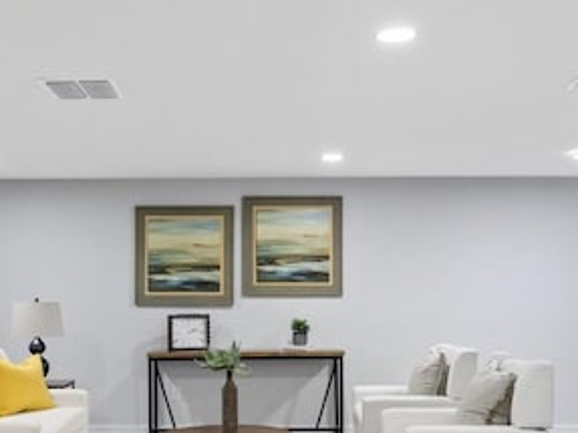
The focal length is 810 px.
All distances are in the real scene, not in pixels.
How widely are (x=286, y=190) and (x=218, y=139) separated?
1.80m

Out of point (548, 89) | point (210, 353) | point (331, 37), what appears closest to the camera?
point (331, 37)

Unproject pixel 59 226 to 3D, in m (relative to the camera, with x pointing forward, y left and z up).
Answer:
(7.03, 2.01, -0.09)

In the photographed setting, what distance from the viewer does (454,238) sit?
7.20 meters

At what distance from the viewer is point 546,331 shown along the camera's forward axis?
7180 millimetres

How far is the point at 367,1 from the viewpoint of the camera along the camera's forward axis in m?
2.90

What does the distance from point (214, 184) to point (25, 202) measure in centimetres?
167

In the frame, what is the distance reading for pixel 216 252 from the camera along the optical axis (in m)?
7.06

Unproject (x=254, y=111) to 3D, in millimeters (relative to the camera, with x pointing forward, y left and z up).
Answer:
(4622, 197, 581)

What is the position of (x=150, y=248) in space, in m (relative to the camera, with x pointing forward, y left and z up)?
(7.01, 1.21, -0.28)

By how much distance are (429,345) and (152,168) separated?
282cm

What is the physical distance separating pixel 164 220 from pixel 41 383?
2.31 metres

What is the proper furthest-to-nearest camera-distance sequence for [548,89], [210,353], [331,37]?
[210,353] > [548,89] > [331,37]

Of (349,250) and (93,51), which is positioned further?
(349,250)

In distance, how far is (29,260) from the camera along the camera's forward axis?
6984mm

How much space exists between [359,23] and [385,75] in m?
0.76

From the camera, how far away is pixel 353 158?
6.15 m

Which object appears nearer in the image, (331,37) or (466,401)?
(331,37)

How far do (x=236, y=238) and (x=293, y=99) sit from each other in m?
2.90

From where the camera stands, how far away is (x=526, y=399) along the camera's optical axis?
4.04m

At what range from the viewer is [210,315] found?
6.99m

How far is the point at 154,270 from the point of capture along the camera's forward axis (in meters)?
6.99

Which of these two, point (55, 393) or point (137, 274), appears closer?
point (55, 393)
